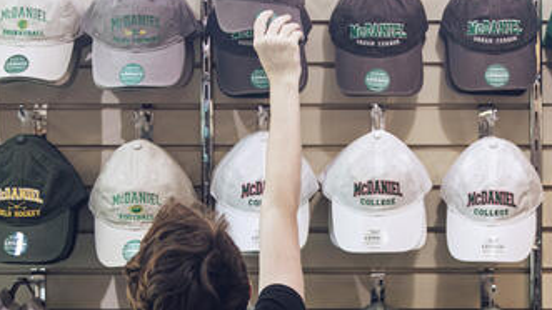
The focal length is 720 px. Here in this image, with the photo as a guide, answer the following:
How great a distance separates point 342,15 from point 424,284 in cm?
118

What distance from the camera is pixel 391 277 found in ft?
9.96

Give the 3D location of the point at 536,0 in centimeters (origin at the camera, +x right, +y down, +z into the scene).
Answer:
(112, -67, 303)

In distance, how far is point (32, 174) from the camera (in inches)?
117

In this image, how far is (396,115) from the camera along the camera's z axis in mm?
3086

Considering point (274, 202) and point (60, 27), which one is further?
point (60, 27)

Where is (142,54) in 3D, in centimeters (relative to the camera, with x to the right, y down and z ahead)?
(-51, -39, 290)

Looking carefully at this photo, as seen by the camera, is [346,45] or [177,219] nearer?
[177,219]

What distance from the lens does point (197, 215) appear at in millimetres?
1200

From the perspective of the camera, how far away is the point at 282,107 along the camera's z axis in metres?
1.36

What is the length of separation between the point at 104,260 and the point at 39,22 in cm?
97

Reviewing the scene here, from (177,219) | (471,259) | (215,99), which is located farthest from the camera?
(215,99)

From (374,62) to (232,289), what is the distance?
187cm

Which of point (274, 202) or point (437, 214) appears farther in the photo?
point (437, 214)

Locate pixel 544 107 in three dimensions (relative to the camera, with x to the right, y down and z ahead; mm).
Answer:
(1162, -210, 3016)

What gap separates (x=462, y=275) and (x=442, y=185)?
1.42ft

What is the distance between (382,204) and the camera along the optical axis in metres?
2.76

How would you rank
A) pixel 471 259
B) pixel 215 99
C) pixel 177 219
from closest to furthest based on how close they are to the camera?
1. pixel 177 219
2. pixel 471 259
3. pixel 215 99

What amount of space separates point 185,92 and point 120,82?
36cm

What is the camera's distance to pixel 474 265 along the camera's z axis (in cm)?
299

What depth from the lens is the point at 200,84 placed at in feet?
10.4

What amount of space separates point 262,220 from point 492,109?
5.96 feet

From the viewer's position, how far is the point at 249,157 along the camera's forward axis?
2.86 metres
